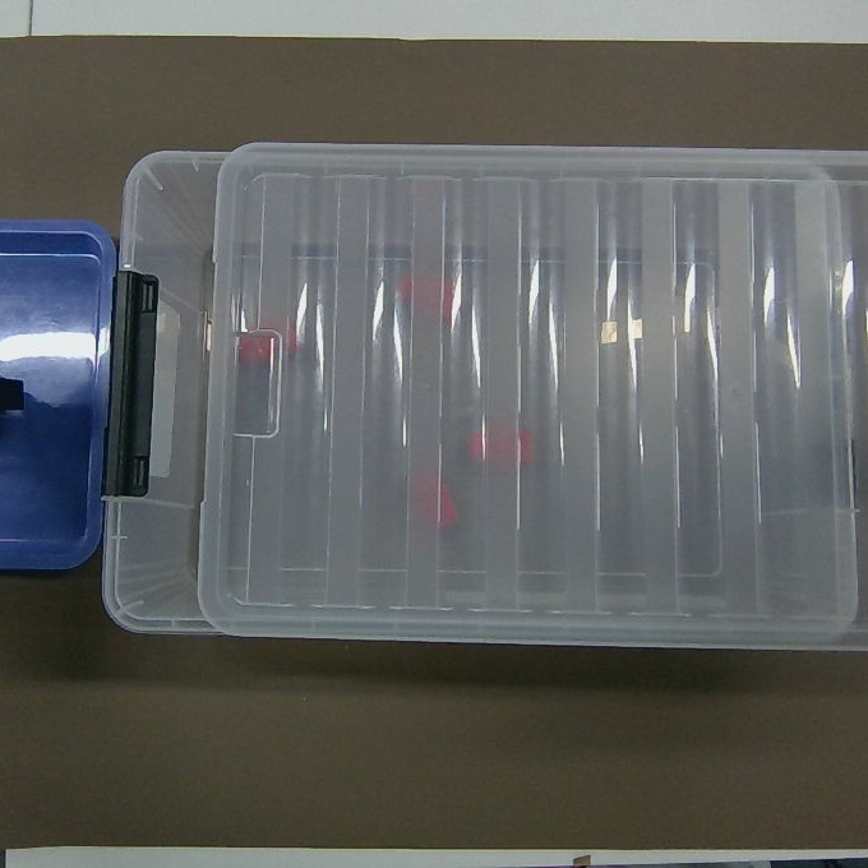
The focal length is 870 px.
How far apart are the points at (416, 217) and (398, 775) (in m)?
0.51
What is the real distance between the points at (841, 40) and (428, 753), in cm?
82.3
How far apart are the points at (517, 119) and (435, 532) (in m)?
0.46
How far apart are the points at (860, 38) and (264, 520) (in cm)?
77.7
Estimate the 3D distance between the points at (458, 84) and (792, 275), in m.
0.39
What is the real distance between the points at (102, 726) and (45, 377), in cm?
33.8
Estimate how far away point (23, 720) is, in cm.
81.6
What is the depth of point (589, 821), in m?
0.81
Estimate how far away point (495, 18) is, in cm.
90.8
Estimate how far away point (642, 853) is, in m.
0.81
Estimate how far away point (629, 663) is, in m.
0.83
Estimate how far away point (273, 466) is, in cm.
68.1
